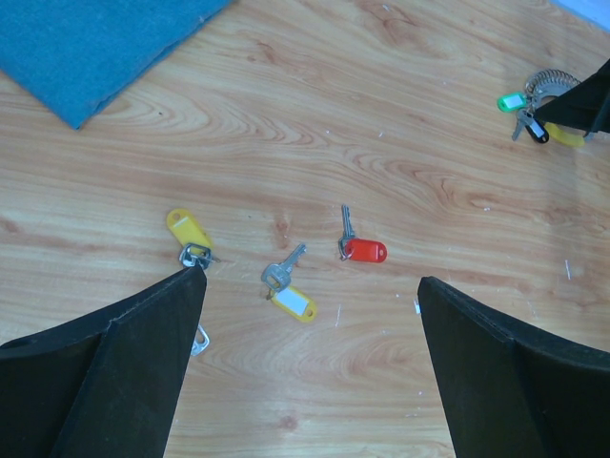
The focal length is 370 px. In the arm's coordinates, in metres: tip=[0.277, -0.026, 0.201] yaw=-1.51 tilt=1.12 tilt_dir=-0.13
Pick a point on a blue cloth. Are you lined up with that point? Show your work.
Blue cloth: at (74, 52)
Where the gripper would land if lowered straight down: (229, 294)
Gap right in the image ≈ -0.139 m
Gap up in the image ≈ 0.181 m
Image right, in the arm's axes = (cos(yaw), sin(yaw)) = (cos(-1.51), sin(-1.51)) = (0.061, -0.998)
Image up, in the arm's axes = (-sin(yaw), cos(yaw)) = (0.998, 0.061)
Move = gap right · image right + gap up · image up = -0.139 · (0.061, -0.998) + 0.181 · (0.998, 0.061) = (0.172, 0.150) m
Target = tip + move = (0.277, -0.026) + (0.172, 0.150) = (0.449, 0.124) m
Length of the move = √(0.172² + 0.150²) = 0.228 m
Lined up (within 0.02 m)? 0.228 ≥ 0.02, so no
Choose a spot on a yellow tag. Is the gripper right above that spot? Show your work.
Yellow tag: at (183, 224)
Where the gripper would land if lowered straight down: (229, 294)
Gap right in the image ≈ -0.044 m
Gap up in the image ≈ 0.057 m
Image right, in the arm's axes = (cos(yaw), sin(yaw)) = (cos(-1.51), sin(-1.51)) = (0.061, -0.998)
Image up, in the arm's axes = (-sin(yaw), cos(yaw)) = (0.998, 0.061)
Move = gap right · image right + gap up · image up = -0.044 · (0.061, -0.998) + 0.057 · (0.998, 0.061) = (0.054, 0.047) m
Target = tip + move = (0.277, -0.026) + (0.054, 0.047) = (0.331, 0.021) m
Length of the move = √(0.054² + 0.047²) = 0.072 m
Lined up (within 0.02 m)? 0.072 ≥ 0.02, so no
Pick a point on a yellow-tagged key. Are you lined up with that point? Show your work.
Yellow-tagged key: at (289, 300)
Where the gripper would land if lowered straight down: (229, 294)
Gap right in the image ≈ 0.054 m
Gap up in the image ≈ -0.002 m
Image right, in the arm's axes = (cos(yaw), sin(yaw)) = (cos(-1.51), sin(-1.51)) = (0.061, -0.998)
Image up, in the arm's axes = (-sin(yaw), cos(yaw)) = (0.998, 0.061)
Move = gap right · image right + gap up · image up = 0.054 · (0.061, -0.998) + (-0.002) · (0.998, 0.061) = (0.001, -0.054) m
Target = tip + move = (0.277, -0.026) + (0.001, -0.054) = (0.278, -0.080) m
Length of the move = √(0.001² + (-0.054)²) = 0.054 m
Lined up (within 0.02 m)? 0.054 ≥ 0.02, so no
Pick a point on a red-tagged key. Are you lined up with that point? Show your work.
Red-tagged key: at (358, 250)
Where the gripper would land if lowered straight down: (229, 294)
Gap right in the image ≈ 0.124 m
Gap up in the image ≈ 0.049 m
Image right, in the arm's axes = (cos(yaw), sin(yaw)) = (cos(-1.51), sin(-1.51)) = (0.061, -0.998)
Image up, in the arm's axes = (-sin(yaw), cos(yaw)) = (0.998, 0.061)
Move = gap right · image right + gap up · image up = 0.124 · (0.061, -0.998) + 0.049 · (0.998, 0.061) = (0.056, -0.121) m
Target = tip + move = (0.277, -0.026) + (0.056, -0.121) = (0.333, -0.147) m
Length of the move = √(0.056² + (-0.121)²) = 0.133 m
Lined up (within 0.02 m)? 0.133 ≥ 0.02, so no
